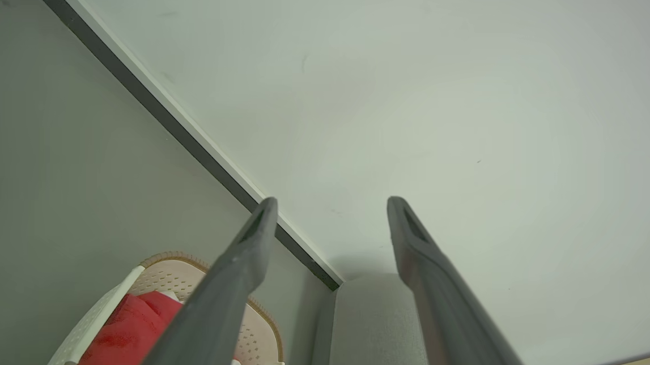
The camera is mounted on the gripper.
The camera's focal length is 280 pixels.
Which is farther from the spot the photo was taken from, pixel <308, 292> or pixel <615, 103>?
pixel <308, 292>
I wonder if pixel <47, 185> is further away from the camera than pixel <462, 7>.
no
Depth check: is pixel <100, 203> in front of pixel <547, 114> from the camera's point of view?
yes
